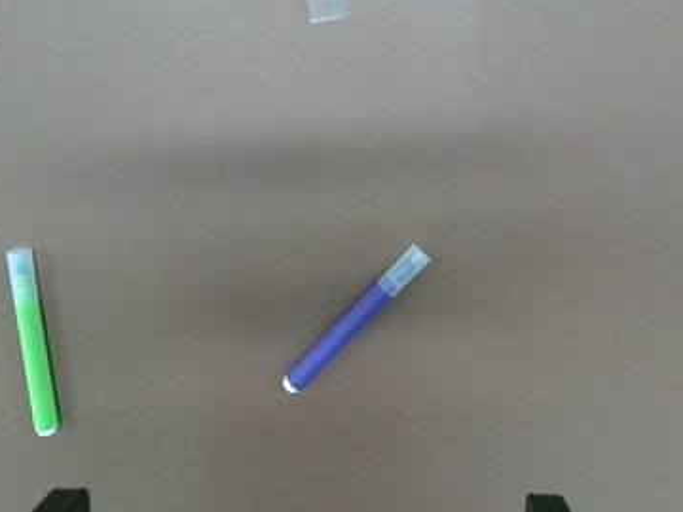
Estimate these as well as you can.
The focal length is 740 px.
1. How far away does the purple pen at (355, 321) sit from the point where this was shot?
about 490 mm
2. Determine whether the green pen at (33, 342) is located at a distance greater than 400 mm from the camera.
yes
3. How far is the purple pen at (355, 321) from the green pen at (33, 342)?
about 215 mm
